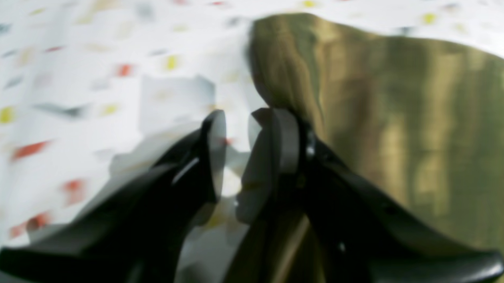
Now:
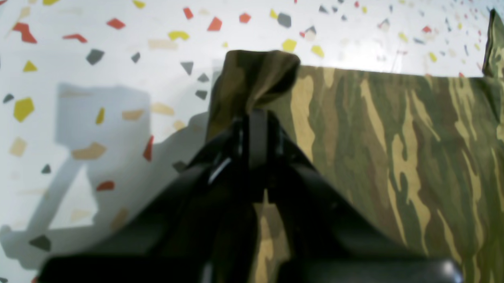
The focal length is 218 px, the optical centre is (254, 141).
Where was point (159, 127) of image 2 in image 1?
[219, 72]
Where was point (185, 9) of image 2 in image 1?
out of view
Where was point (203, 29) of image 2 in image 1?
out of view
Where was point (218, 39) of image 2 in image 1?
out of view
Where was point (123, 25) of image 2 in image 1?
out of view
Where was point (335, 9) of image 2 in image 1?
out of view
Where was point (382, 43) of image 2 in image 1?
out of view
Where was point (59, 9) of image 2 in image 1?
out of view
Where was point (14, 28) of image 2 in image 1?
out of view
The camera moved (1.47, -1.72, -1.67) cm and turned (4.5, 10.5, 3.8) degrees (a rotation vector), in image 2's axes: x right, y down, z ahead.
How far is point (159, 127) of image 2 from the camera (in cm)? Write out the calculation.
Match in image 1: (219, 72)
Lens distortion: small
Without the rotation = (219, 72) rotated by (-4.5, -10.5, -3.8) degrees = (173, 91)
Disparity in y = 91 - 127 = -36 px
Pixels from centre = 91 - 141 = -50 px
Depth = (focal length * move down - pixels from centre * move ahead) / disparity = (218 * (-1.72) - (-50) * (-1.67)) / (-36) = (-374.96 - 83.5) / (-36) = -458.46 / (-36) = 12.7 cm
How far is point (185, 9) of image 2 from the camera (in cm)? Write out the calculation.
Match in image 1: out of view, so can't triangulate
Depth ≈ 15.2 cm
